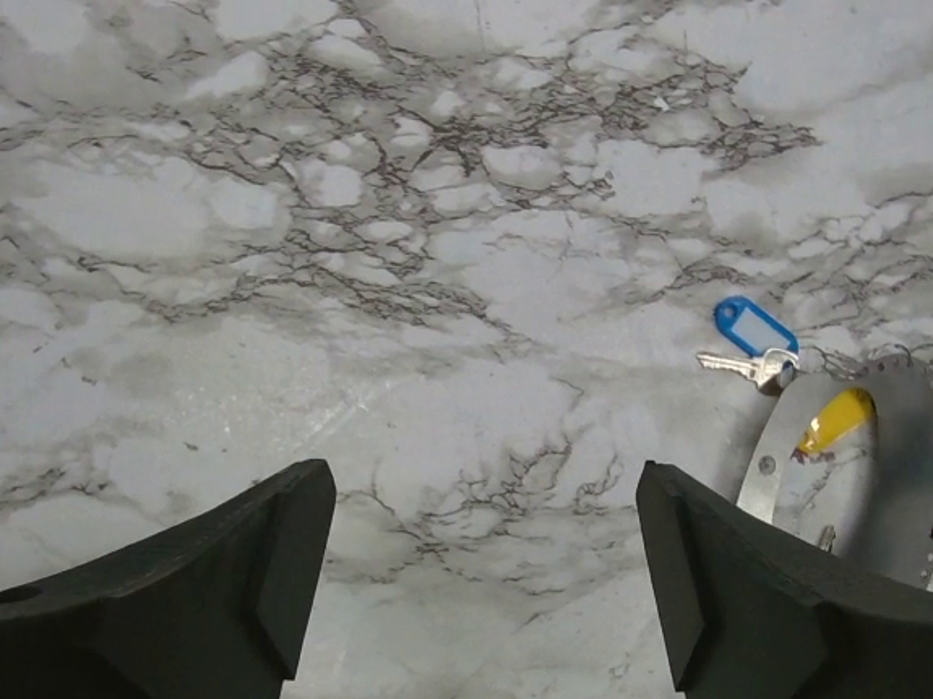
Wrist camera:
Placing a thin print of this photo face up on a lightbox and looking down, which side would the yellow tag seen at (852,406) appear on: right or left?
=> right
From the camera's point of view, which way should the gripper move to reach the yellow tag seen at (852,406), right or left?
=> right
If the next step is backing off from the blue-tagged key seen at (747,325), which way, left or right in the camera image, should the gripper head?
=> left
